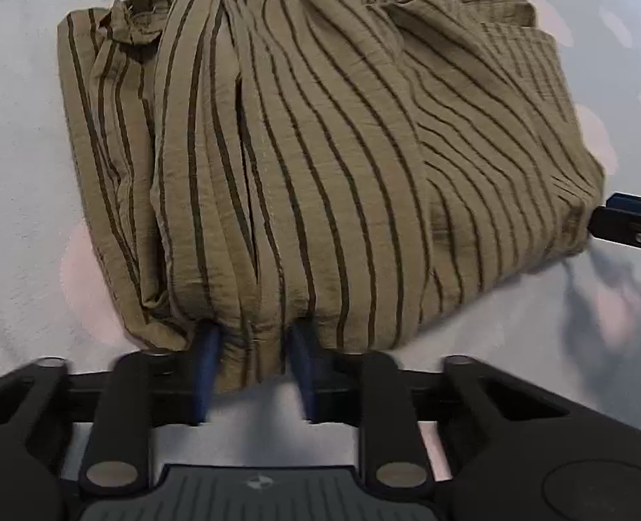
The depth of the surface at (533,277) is 10.7 in.
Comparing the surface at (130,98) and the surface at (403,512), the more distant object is the surface at (130,98).
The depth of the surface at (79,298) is 6.7 in.
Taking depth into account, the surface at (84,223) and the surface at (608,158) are 15.2 in apart.
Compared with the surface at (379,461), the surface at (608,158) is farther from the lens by 11.4 in.
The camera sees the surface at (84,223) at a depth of 7.1 in.
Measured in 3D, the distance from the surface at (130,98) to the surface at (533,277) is 9.2 in.
